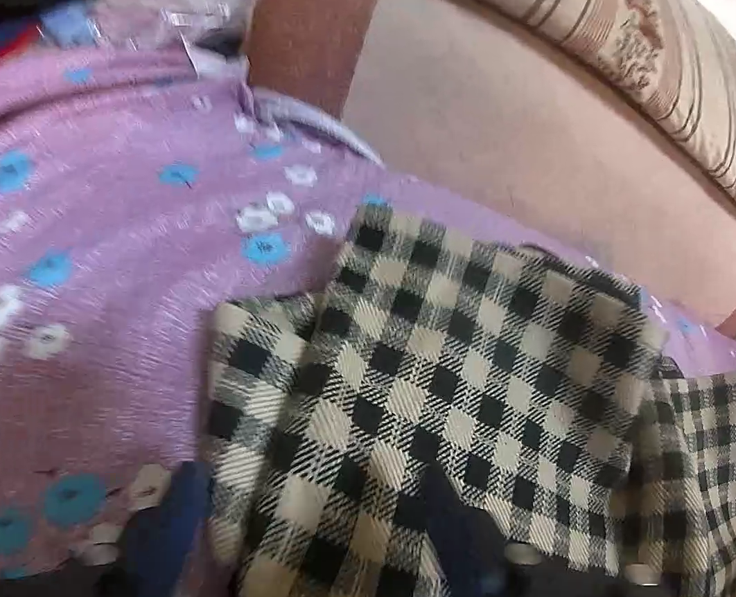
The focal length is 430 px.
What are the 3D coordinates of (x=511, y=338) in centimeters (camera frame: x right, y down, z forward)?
(6.6, 1.7, 18.8)

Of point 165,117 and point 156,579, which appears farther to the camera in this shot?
point 165,117

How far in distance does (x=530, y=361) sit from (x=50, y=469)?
8.06 inches

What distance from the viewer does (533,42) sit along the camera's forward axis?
314mm

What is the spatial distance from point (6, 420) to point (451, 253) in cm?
20.5

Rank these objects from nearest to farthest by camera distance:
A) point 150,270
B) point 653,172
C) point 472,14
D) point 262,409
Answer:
point 262,409 < point 150,270 < point 472,14 < point 653,172

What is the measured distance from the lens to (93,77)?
21.8 centimetres

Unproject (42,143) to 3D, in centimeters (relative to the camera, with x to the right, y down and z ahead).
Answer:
(-18.8, -10.3, 19.0)

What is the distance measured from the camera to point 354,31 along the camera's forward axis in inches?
12.19

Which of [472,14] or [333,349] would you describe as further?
[472,14]

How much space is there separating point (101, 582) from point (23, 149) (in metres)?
0.247

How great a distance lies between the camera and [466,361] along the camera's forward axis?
180 mm

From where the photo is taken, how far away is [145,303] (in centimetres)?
17.4

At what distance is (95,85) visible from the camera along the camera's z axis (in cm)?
22.1

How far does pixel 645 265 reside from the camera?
0.439 m

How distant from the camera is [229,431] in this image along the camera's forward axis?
0.135 m

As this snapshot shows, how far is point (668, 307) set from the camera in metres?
0.447

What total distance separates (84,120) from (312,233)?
0.168 meters

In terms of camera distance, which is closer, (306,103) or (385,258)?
(385,258)

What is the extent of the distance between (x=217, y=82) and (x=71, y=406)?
0.935 ft

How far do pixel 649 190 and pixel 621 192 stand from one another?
0.136 feet

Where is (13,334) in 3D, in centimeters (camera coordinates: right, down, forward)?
(-15.0, 1.0, 13.6)

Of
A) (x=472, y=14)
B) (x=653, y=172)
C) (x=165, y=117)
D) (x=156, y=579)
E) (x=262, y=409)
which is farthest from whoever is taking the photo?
(x=653, y=172)
